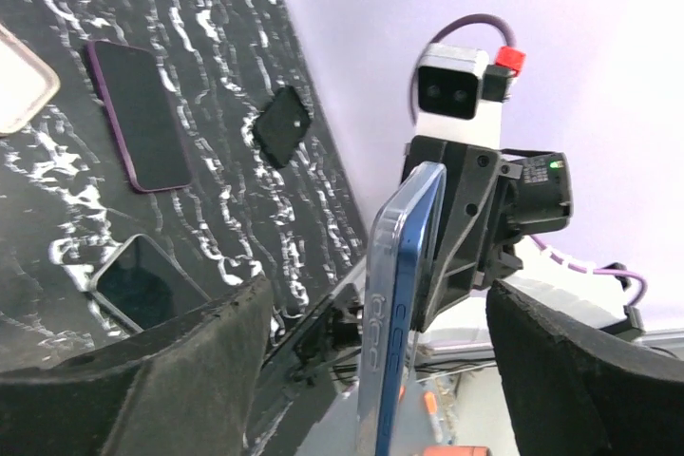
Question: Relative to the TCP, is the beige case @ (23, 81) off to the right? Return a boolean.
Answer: False

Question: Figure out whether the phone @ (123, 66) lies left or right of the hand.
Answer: Pretty sure it's left.

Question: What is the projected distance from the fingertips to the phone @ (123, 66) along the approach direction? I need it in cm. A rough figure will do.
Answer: Roughly 30cm.

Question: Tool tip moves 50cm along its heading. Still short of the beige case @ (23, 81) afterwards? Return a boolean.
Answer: False

